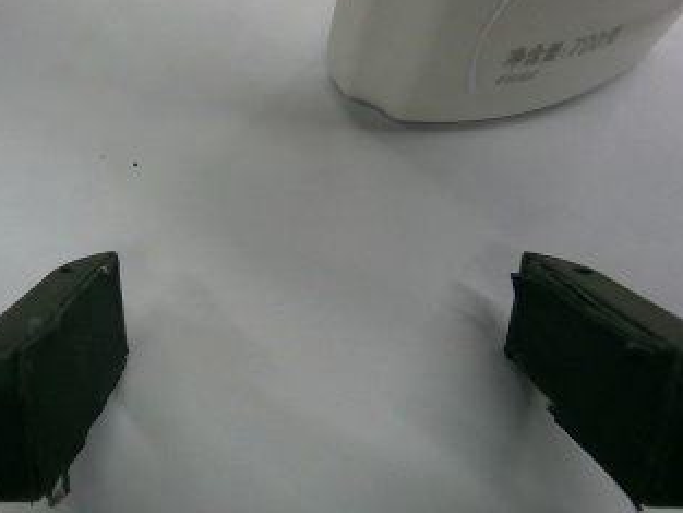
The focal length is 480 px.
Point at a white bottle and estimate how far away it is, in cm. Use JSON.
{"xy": [492, 46], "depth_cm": 10.3}
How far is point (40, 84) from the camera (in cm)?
13.8
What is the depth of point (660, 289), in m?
0.107
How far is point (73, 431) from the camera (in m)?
0.070
